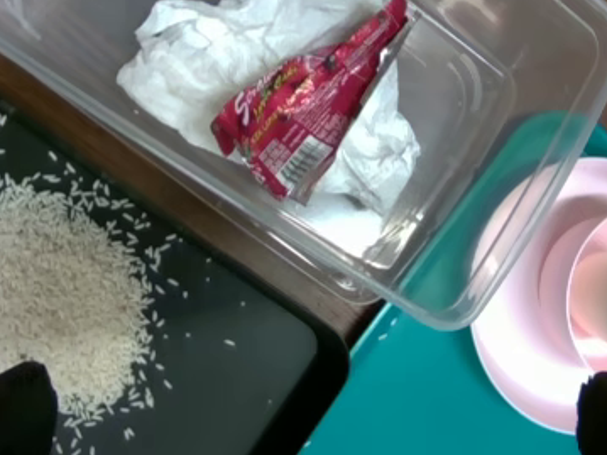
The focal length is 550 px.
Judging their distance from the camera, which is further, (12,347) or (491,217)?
(491,217)

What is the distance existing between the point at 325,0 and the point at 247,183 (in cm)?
11.5

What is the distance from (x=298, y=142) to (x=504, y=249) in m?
0.120

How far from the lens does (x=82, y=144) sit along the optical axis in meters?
0.324

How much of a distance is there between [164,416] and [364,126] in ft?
0.690

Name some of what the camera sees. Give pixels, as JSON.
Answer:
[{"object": "clear tub", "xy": [519, 114]}]

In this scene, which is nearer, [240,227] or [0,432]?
[0,432]

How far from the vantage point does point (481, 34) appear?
1.120 ft

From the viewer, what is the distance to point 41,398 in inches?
3.71

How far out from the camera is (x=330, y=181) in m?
0.314

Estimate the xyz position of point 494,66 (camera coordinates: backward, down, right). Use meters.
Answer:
(-0.356, -0.107, 0.127)

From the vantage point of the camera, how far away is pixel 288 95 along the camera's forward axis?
0.295 m

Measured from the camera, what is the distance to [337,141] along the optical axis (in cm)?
30.0

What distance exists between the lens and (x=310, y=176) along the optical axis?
30.0cm

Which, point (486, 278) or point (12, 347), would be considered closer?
point (486, 278)

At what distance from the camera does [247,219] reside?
34.4cm

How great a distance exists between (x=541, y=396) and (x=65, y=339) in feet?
1.019

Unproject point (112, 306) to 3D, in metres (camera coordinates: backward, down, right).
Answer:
(-0.329, 0.046, -0.112)
